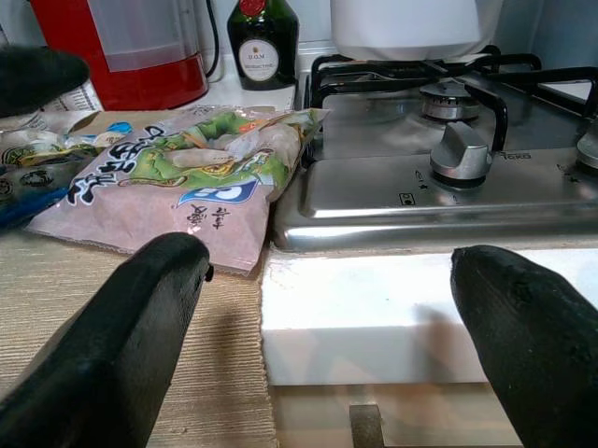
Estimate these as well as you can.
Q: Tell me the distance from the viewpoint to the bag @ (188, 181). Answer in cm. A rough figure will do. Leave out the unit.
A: 20
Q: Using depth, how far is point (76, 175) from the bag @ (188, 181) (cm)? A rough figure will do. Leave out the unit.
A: 8
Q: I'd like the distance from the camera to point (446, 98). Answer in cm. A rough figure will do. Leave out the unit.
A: 30
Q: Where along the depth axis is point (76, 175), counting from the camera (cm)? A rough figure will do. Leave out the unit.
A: 23
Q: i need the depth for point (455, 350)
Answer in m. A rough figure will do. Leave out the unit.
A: 0.15
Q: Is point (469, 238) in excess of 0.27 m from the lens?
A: no
